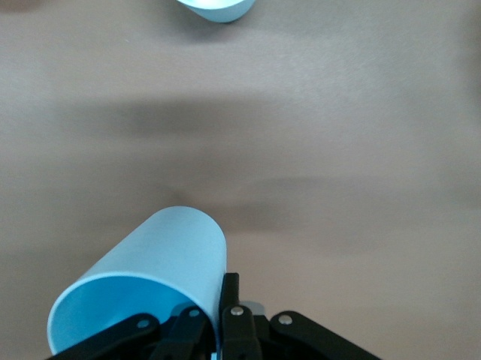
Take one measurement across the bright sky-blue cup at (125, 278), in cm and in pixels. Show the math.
Real size ≈ 7.3 cm
Endpoints: (70, 285), (226, 266)
Size in pixels = √((226 − 70)² + (285 − 266)²) = 157 px
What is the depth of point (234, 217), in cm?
27.2
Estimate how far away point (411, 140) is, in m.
0.25
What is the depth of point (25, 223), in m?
0.28
